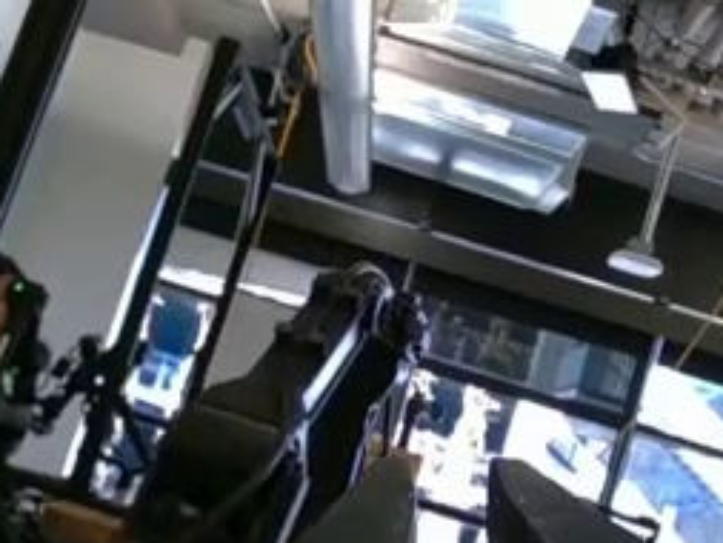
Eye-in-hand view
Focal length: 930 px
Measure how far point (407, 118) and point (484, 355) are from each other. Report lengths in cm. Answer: 118.2cm or so.
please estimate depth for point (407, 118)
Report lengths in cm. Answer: Estimated at 441.8cm.
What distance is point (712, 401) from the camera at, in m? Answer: Looks like 4.326m.
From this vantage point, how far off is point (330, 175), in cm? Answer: About 470.0cm.
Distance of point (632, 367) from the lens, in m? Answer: The camera is 4.417m from point (632, 367).
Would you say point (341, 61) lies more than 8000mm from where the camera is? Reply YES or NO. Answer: NO
